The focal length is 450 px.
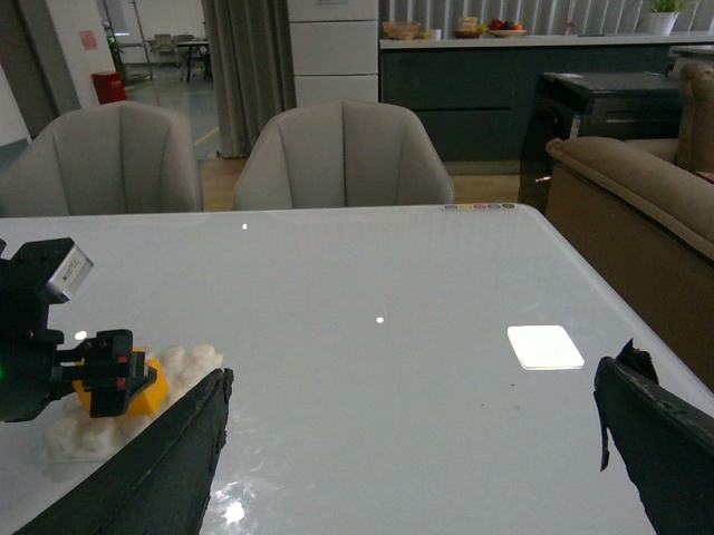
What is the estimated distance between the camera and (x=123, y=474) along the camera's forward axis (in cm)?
6.8

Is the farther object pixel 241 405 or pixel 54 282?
pixel 241 405

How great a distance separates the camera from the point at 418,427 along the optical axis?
0.41 metres

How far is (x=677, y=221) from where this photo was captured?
1.01 metres

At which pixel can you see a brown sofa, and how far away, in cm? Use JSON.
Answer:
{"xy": [636, 190], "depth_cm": 113.8}

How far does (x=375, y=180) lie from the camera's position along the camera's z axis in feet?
3.16

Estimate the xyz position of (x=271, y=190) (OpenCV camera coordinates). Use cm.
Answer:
(-18.0, -17.4, 93.2)

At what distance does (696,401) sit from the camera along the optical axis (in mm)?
431

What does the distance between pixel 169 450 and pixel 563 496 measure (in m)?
0.37

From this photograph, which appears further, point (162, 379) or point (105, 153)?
point (105, 153)

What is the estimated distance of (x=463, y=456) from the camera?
38.6 cm

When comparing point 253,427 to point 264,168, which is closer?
point 253,427

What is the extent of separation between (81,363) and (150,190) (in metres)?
0.79

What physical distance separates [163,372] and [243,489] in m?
0.14

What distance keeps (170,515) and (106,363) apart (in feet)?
0.95

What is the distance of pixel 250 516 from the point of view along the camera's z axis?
0.34m

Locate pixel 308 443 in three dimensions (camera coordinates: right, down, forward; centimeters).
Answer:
(-4.4, 15.4, 40.1)

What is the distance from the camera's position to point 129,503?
0.06 m
